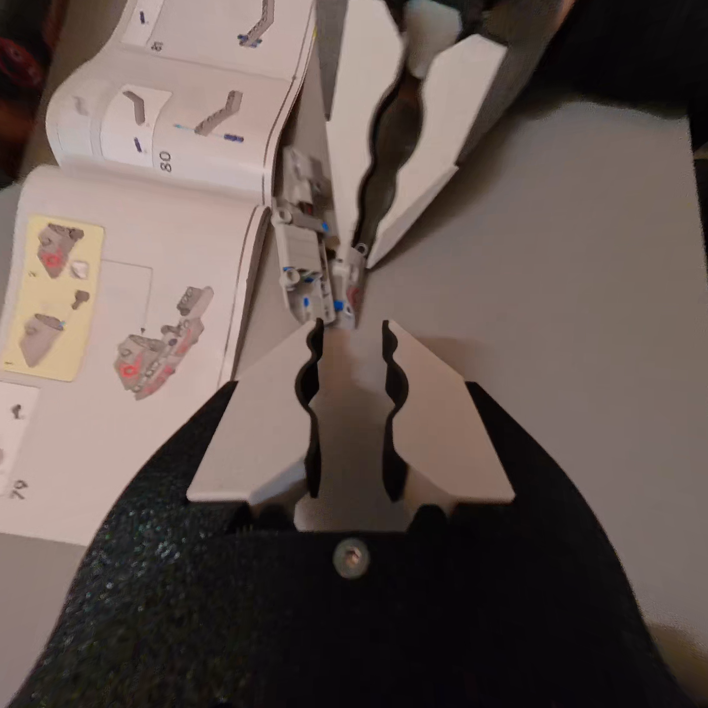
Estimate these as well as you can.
Of the dark sleeve at (632, 46) and the grey lego assembly at (302, 264), the shallower in depth is the grey lego assembly.
Looking at the surface at (427, 478) and the surface at (703, 546), the one further back is the surface at (703, 546).
distance from the grey lego assembly at (302, 264) to the open instruction booklet at (153, 268) is roughly 3.3 inches
The camera is separated from the open instruction booklet at (153, 268) by 6.4 inches.
